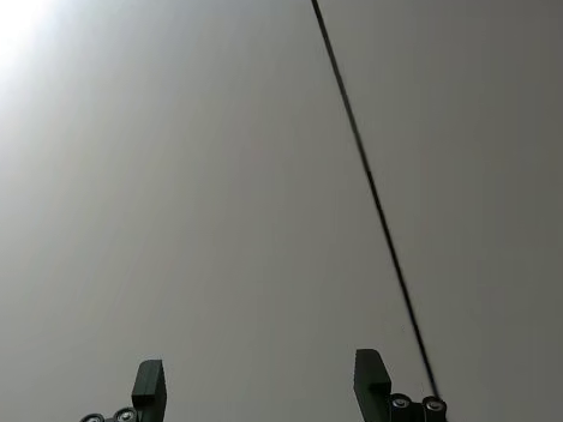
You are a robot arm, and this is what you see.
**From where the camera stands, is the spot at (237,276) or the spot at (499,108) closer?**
the spot at (499,108)

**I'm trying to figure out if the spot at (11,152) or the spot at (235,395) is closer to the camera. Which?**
the spot at (235,395)

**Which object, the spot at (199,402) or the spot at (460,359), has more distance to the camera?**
the spot at (199,402)

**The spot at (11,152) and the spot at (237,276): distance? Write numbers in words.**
thirty-three centimetres

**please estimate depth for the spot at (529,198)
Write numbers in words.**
thirty-four centimetres

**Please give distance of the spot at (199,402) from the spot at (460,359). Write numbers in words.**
twenty-four centimetres

